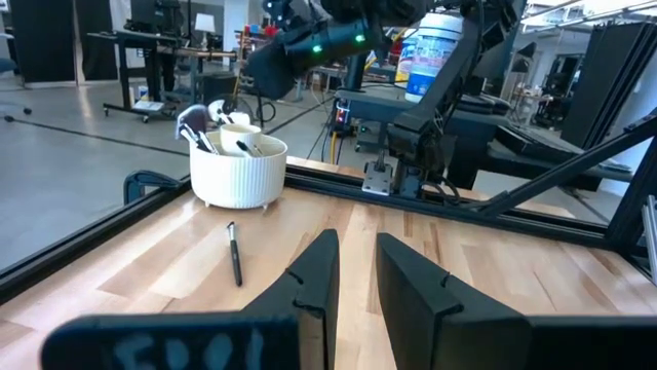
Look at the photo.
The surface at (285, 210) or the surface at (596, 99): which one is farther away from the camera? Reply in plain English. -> Of the surface at (285, 210) and the surface at (596, 99), the one with the larger depth is the surface at (596, 99).
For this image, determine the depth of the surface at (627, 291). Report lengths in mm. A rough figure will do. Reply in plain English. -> The depth of the surface at (627, 291) is 451 millimeters.
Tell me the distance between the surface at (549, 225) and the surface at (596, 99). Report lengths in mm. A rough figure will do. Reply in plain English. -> The 3D distance between the surface at (549, 225) and the surface at (596, 99) comes to 3594 millimeters.
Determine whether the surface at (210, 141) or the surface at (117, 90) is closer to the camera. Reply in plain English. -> Of the two, the surface at (210, 141) and the surface at (117, 90), the one nearest the camera is the surface at (210, 141).
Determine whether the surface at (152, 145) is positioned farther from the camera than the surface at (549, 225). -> Yes.
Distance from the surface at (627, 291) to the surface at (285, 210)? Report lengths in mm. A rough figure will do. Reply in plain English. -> The real-world distance between the surface at (285, 210) and the surface at (627, 291) is approximately 498 millimeters.
